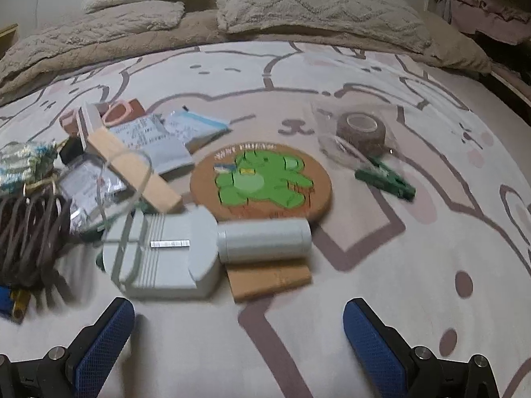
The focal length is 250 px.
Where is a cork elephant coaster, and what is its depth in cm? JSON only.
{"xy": [245, 180], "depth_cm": 15.9}
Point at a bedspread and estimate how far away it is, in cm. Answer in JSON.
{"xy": [217, 384], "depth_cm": 9.4}
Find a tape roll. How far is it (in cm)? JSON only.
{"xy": [363, 130], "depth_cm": 17.9}
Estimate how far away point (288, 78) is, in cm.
29.4
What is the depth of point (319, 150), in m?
0.193
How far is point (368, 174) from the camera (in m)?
0.167
